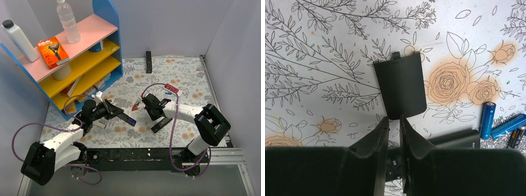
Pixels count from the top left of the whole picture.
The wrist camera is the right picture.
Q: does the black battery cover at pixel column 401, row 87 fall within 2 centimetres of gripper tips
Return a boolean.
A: false
